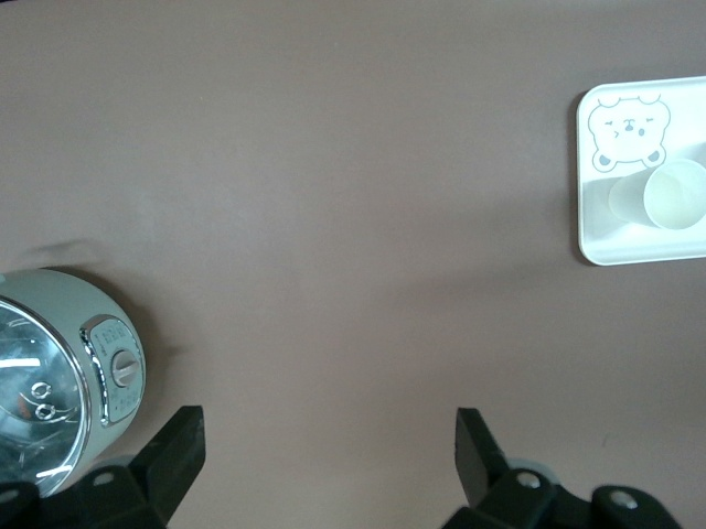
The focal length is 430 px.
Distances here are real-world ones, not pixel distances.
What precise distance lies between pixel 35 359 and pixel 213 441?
0.23 metres

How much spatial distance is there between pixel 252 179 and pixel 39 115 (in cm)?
27.1

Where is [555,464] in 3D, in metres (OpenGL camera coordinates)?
(0.274, -0.270, -0.585)

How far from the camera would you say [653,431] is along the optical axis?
1.907 feet

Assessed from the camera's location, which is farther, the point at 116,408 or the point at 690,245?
the point at 690,245

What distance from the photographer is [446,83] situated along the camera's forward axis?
0.52m

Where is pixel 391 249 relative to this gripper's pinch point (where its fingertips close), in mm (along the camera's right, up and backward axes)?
(54, 87, -382)

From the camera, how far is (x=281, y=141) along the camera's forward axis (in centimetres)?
52.8

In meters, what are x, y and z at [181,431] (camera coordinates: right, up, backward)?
(-0.054, -0.050, -0.132)

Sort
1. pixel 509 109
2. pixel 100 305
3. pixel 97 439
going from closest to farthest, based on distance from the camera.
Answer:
pixel 97 439, pixel 100 305, pixel 509 109

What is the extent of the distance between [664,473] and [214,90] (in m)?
0.79

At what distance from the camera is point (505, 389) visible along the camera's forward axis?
0.57m

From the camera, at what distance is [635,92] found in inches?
20.53

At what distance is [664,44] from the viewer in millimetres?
520

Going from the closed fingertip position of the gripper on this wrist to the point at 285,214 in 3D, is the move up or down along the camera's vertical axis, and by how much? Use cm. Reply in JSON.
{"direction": "up", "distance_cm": 13.2}

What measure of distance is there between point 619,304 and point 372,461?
390 mm

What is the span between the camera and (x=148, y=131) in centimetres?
52.4

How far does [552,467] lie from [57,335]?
62.6 cm

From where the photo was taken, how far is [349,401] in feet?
1.87

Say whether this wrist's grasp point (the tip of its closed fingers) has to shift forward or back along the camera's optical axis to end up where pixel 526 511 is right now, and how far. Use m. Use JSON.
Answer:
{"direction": "back", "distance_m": 0.072}

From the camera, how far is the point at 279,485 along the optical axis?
0.58m

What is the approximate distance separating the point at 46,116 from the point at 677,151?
786 millimetres

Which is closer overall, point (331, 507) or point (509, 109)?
point (509, 109)

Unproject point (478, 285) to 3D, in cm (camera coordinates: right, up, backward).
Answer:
(15.8, -2.2, -55.4)

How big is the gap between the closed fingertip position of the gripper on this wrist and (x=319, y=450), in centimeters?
45.5

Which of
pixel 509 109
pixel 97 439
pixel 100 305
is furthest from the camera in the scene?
pixel 509 109

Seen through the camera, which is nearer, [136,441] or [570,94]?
[570,94]
